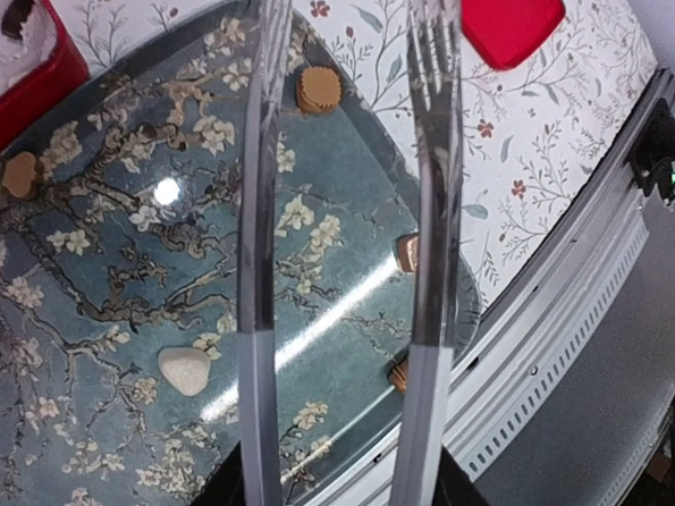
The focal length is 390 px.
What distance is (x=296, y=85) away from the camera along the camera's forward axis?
0.242m

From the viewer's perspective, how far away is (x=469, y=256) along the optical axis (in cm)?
30.2

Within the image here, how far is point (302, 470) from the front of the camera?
0.255 metres

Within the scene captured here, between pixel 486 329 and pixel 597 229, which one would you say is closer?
pixel 486 329

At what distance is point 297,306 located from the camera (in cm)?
24.9

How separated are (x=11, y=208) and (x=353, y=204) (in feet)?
0.749

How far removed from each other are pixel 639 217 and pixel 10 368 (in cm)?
65.8

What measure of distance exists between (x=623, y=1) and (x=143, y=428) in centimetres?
80.2

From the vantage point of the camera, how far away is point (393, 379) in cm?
26.8

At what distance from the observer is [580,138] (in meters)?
0.352

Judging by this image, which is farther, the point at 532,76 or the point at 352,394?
the point at 532,76

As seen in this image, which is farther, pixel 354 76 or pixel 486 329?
pixel 486 329

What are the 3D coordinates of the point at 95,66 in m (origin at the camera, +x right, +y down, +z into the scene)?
(-0.159, -0.122, 0.200)

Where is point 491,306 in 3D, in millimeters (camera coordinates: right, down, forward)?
(134, 47, 316)

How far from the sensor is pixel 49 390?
0.632 feet

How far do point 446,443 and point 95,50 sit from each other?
0.410 meters

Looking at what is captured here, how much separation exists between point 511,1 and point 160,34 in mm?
333

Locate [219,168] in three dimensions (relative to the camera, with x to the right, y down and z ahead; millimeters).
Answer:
(-73, -52, 228)

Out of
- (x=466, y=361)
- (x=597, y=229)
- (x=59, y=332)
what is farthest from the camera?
(x=597, y=229)

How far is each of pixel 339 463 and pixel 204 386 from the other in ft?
0.396

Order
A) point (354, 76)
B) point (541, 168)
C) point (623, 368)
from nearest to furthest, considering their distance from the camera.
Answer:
point (354, 76) → point (541, 168) → point (623, 368)

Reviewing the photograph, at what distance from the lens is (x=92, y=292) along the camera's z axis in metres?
0.203

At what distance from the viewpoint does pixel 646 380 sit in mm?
441
